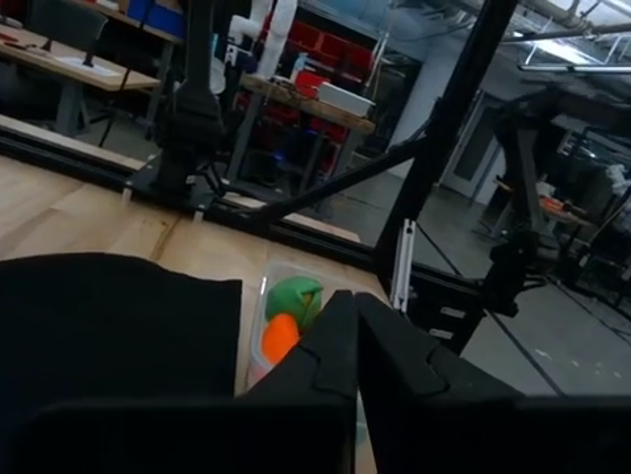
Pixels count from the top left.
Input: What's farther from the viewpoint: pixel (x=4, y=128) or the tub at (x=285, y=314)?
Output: pixel (x=4, y=128)
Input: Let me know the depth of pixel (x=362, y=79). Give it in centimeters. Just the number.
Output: 370.0
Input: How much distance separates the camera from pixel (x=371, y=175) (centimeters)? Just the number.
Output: 68.9
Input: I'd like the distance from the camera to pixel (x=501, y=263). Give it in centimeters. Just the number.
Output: 79.8
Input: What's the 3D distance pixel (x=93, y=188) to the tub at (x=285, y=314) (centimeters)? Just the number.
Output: 43.1
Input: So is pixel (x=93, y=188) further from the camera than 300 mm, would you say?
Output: yes
